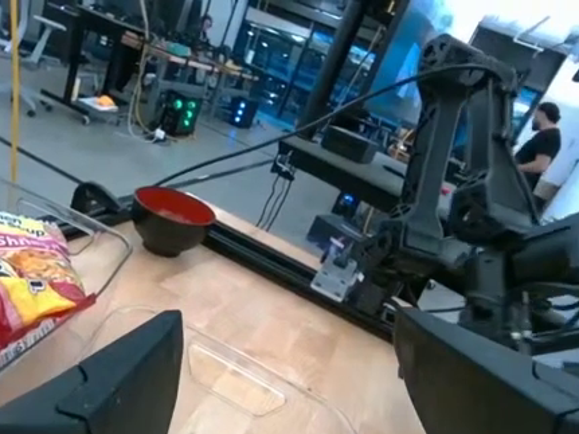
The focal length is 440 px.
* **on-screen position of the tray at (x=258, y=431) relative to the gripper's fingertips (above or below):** Below
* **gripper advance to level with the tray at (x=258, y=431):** 20.0 cm
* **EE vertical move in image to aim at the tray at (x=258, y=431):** Down
